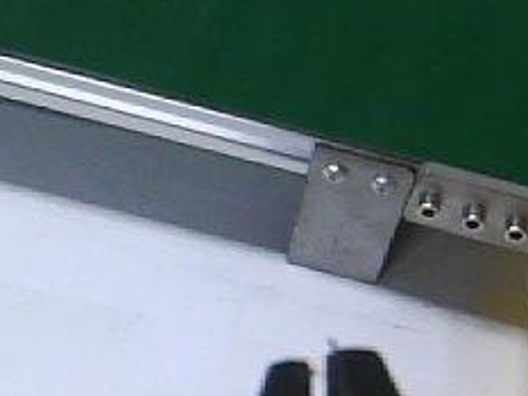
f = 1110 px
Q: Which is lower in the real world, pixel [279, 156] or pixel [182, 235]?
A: Pixel [182, 235].
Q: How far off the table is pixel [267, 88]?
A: About 6.9 centimeters.
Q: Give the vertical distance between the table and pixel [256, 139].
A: About 6.2 centimeters.
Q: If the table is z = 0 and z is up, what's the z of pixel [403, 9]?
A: About 6.9 centimeters.
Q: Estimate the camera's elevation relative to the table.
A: About 34.2 centimeters.
